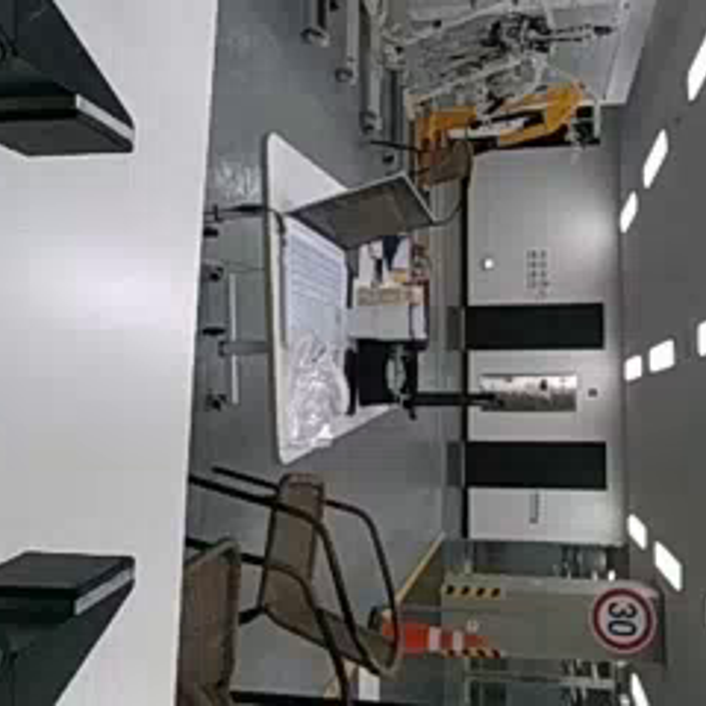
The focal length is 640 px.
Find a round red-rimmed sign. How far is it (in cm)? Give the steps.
Position in the image: (622, 610)
Edge pixels: (592, 622), (657, 622)
Span in the image = 657 - 592 = 65 px
Physical span ≈ 44.3 cm
Distance = focal length * physical span / span in the image = 640 * 44.3 / 65 = 436.2 cm
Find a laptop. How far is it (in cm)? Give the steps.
Position in the image: (378, 213)
Edge pixels: (319, 231), (422, 197)
Span in the image = sqrt((422 - 319)^2 + (231 - 197)^2) = 108 px
Physical span ≈ 21.9 cm
Distance = focal length * physical span / span in the image = 640 * 21.9 / 108 = 129.8 cm
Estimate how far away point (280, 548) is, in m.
1.783
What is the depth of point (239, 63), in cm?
263.8
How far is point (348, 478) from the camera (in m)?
4.677
